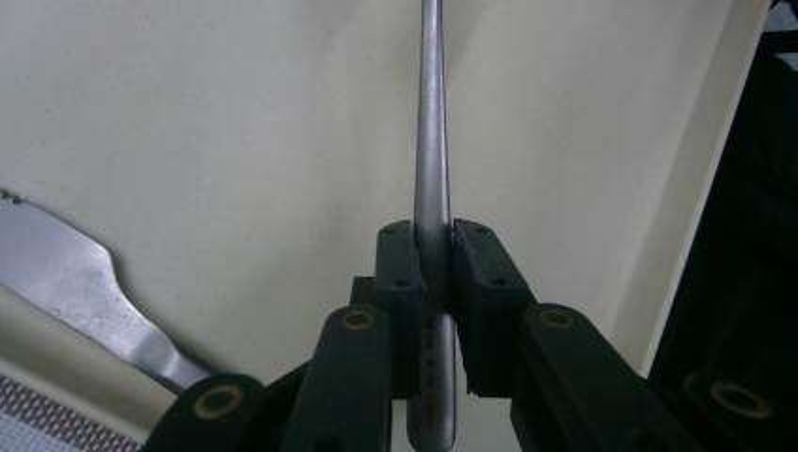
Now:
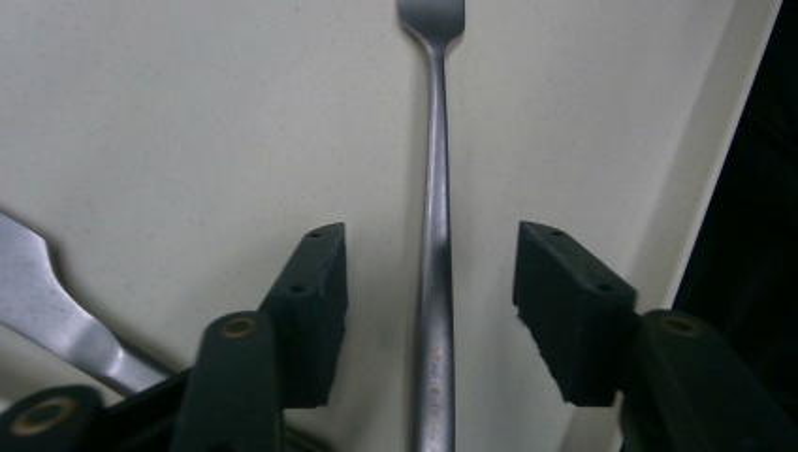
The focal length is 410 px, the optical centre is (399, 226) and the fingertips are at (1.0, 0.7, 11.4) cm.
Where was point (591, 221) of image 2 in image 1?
[593, 242]
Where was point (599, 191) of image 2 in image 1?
[599, 215]
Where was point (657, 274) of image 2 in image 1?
[653, 290]
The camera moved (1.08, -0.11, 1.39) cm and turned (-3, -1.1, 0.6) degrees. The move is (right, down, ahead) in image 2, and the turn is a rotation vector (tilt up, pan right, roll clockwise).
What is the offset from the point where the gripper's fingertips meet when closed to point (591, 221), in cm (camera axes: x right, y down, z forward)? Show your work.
In image 1: (593, 242)
Lens distortion: small
With the camera's turn undone = (593, 242) rotated by (3, 1.1, -0.6) degrees = (603, 218)
Disparity in x = 603 - 591 = 12 px
Pixels from centre = 603 - 399 = 204 px
Depth = (focal length * move right - pixels from centre * move ahead) / disparity = (410 * 1.08 - 204 * 1.39) / 12 = (442.8 - 283.56) / 12 = 159.24 / 12 = 13.3 cm
Right of the camera = (x - centre x) * depth / focal length = (591 - 399) * 13.3 / 410 = 6.2 cm
Down from the camera = (y - centre y) * depth / focal length = (221 - 226) * 13.3 / 410 = -0.2 cm
From the fingertips = (right, down, depth) - fingertips = (6.2, -0.2, 13.3) - (1.0, 0.7, 11.4) = (5.2, -0.9, 1.9) cm
Between the fingers? no
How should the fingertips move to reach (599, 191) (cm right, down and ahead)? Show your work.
In image 1: (599, 215)
Lens distortion: small
With the camera's turn undone = (599, 215) rotated by (3, 1.1, -0.6) degrees = (609, 191)
Disparity in x = 609 - 599 = 10 px
Pixels from centre = 609 - 399 = 210 px
Depth = (focal length * move right - pixels from centre * move ahead) / disparity = (410 * 1.08 - 210 * 1.39) / 10 = (442.8 - 291.9) / 10 = 150.9 / 10 = 15.1 cm
Right of the camera = (x - centre x) * depth / focal length = (599 - 399) * 15.1 / 410 = 7.4 cm
Down from the camera = (y - centre y) * depth / focal length = (191 - 226) * 15.1 / 410 = -1.3 cm
From the fingertips = (right, down, depth) - fingertips = (7.4, -1.3, 15.1) - (1.0, 0.7, 11.4) = (6.4, -2.0, 3.7) cm
Between the fingers? no
